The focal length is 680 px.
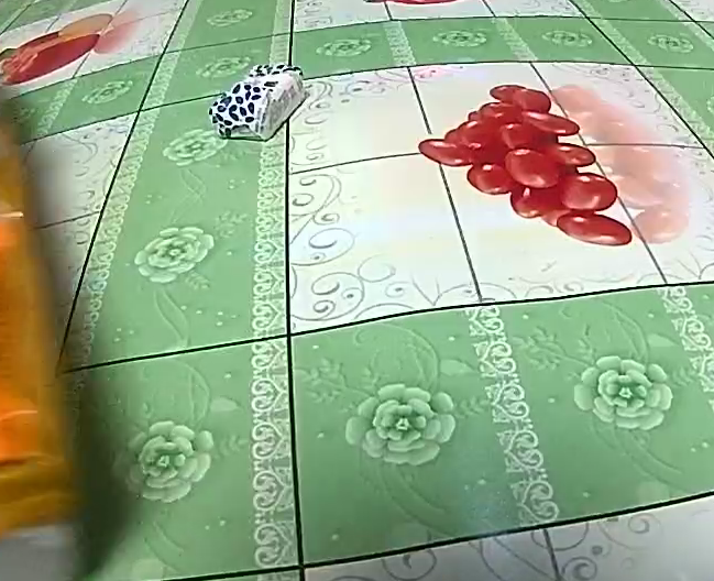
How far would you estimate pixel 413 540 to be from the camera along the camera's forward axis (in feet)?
0.388

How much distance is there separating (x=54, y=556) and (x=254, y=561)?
0.039 meters

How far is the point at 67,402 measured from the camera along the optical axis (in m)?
0.152

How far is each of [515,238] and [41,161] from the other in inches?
7.21

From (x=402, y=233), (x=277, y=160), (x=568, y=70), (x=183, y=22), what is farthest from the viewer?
(x=183, y=22)

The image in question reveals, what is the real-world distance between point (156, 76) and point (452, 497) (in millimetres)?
236

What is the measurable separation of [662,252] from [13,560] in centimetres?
17.0

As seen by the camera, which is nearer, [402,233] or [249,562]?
[249,562]

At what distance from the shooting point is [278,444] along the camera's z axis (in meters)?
0.138

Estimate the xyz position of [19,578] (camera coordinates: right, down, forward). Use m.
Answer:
(-0.066, 0.051, 0.108)

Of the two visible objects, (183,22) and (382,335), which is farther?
(183,22)

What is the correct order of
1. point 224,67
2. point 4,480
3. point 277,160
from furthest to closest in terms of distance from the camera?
point 224,67 → point 277,160 → point 4,480

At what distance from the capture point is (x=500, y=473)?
127 mm

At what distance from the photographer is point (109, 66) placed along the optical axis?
30.5 centimetres

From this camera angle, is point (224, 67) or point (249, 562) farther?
point (224, 67)

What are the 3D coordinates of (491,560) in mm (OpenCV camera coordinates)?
(24, 49, 114)

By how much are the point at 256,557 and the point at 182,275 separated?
0.086 metres

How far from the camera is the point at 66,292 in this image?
18.2 cm

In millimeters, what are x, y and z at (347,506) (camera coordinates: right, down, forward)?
(-2, 41, 125)

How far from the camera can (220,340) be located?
0.530ft

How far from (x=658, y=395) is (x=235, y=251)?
0.116m

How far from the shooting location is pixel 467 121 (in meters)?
0.225

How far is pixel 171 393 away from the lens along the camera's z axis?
151 millimetres
